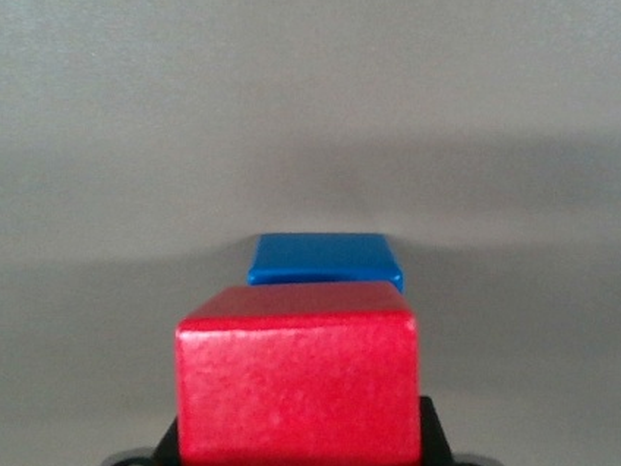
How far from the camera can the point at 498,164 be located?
0.212 meters

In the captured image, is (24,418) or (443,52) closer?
(443,52)

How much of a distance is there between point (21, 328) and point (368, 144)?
151 mm

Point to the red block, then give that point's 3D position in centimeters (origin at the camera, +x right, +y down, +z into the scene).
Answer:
(298,430), at (-0.2, 4.1, 11.9)

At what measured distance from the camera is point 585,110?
0.679ft

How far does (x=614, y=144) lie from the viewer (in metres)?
0.210

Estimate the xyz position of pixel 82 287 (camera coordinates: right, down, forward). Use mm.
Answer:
(-86, 21, 223)

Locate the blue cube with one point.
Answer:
[322,260]

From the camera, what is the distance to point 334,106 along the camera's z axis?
0.679 feet

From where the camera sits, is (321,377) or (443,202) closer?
(321,377)

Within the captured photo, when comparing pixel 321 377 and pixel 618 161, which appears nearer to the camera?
pixel 321 377

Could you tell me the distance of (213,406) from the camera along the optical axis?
0.393 feet

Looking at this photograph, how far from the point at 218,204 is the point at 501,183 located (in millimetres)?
108

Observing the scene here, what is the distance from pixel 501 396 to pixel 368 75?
0.144 metres

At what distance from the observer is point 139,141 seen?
0.210 meters

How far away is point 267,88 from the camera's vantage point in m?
0.205

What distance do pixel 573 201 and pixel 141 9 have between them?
176 mm

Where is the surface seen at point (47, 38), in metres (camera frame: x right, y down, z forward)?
(-0.091, -0.068, 0.201)

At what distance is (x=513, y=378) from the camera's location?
0.234 metres
